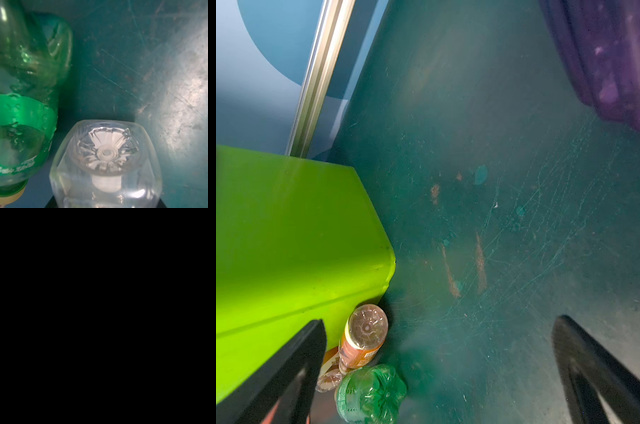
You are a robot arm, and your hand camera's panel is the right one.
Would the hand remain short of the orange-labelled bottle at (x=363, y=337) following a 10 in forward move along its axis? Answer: No.
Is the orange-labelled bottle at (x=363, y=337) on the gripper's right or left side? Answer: Left.
